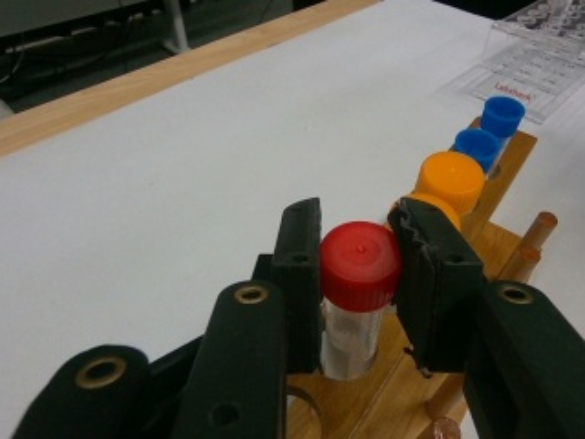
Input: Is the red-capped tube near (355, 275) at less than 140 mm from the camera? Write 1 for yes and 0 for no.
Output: 1
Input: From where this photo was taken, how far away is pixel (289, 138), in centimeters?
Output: 35.2 cm
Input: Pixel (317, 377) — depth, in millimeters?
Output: 110 mm
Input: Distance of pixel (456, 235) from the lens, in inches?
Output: 3.2 in
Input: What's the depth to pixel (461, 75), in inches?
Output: 16.9 in
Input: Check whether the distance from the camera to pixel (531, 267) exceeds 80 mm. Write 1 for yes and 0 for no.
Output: 1
